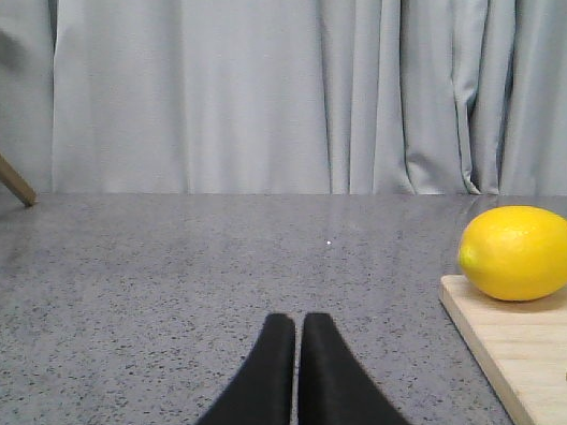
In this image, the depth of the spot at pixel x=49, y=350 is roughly 34.6 cm.
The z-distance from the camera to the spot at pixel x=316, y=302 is 41.0 cm.
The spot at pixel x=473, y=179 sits 72.9 cm from the camera.
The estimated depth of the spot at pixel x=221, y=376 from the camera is 31.7 cm.
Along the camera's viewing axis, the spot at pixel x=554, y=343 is 31.4 cm out.
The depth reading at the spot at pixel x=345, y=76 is 70.0 cm.
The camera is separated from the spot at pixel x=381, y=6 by 65.0 cm.
